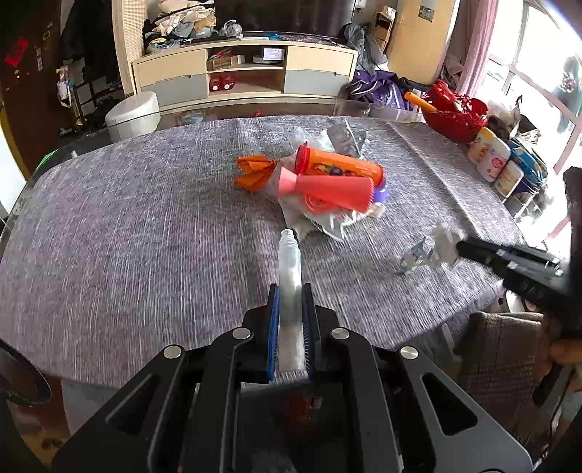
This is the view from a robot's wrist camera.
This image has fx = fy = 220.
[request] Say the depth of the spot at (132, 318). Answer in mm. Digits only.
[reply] 148
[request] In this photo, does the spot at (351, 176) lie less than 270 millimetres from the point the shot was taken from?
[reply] Yes
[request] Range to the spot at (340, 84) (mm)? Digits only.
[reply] 1296
